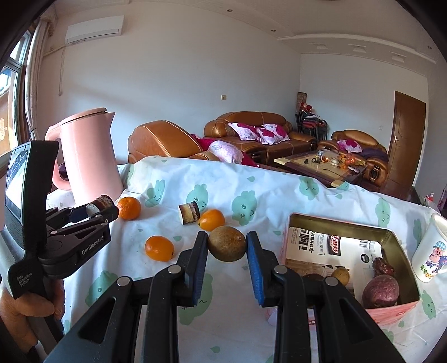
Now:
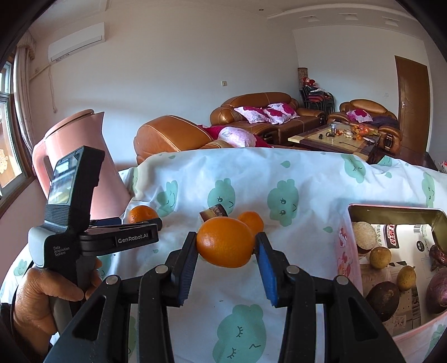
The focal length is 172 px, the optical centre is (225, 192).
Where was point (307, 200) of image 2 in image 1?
[264, 208]
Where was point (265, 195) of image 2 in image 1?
[231, 201]
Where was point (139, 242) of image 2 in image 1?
moved
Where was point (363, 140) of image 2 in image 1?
[348, 169]
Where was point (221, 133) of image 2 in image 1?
[212, 146]
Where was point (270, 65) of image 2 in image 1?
[271, 86]
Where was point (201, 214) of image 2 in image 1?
[180, 207]
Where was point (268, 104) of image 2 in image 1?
[262, 123]
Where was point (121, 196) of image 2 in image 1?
[116, 186]
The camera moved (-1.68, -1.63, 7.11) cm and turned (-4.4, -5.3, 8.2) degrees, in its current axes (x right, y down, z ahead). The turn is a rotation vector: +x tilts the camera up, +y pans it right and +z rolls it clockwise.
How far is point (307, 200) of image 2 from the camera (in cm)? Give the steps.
Match in image 1: (264, 208)
Lens distortion: too large to triangulate
Depth ≈ 21.3 cm
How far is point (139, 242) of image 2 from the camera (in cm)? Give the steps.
Match in image 1: it moved, so can't triangulate
Depth ≈ 15.2 cm
